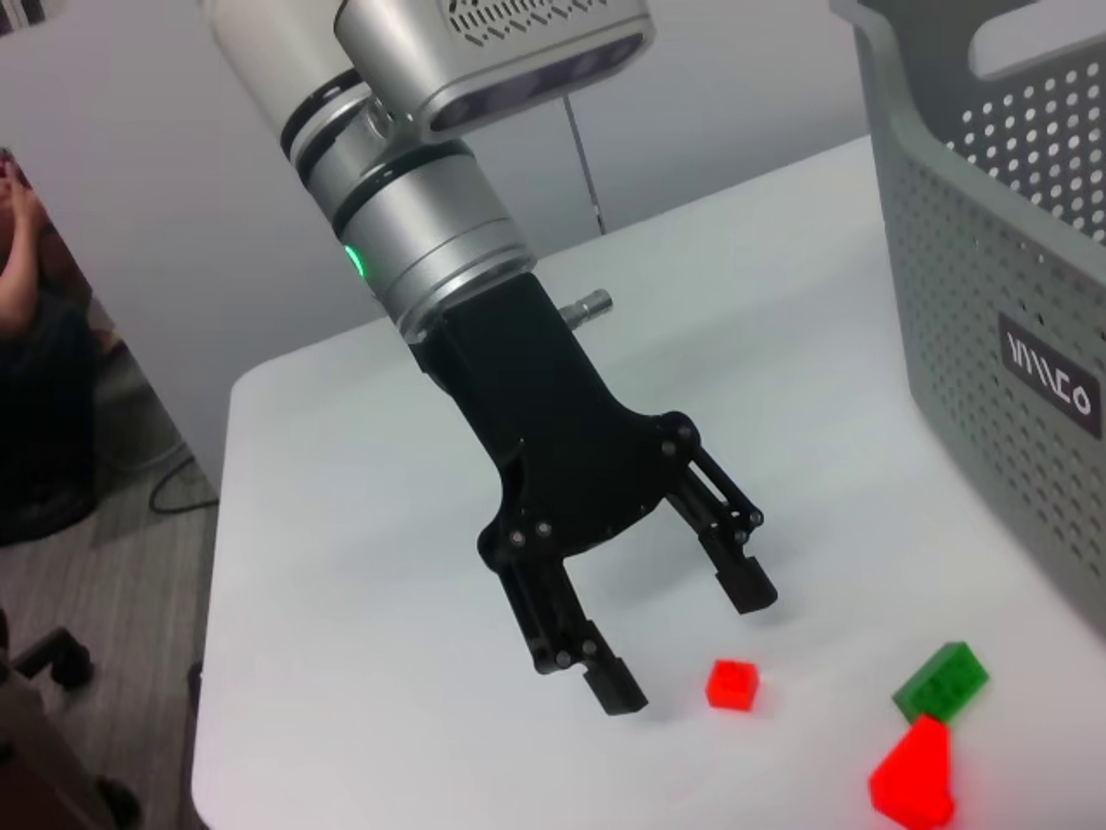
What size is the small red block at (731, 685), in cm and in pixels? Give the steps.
Physical size: about 1.8 cm
Edge pixels: (728, 710), (735, 660)
Apparent size = sqrt((735 - 728)^2 + (710 - 660)^2) = 50 px
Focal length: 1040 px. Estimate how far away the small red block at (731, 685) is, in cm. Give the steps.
Depth = focal length * physical size / apparent size = 1040 * 1.8 / 50 = 37.4 cm
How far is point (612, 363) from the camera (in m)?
0.609
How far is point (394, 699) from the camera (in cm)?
44.5
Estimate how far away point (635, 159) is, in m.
0.818
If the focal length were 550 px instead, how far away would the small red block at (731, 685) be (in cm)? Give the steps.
Depth = focal length * physical size / apparent size = 550 * 1.8 / 50 = 19.8 cm
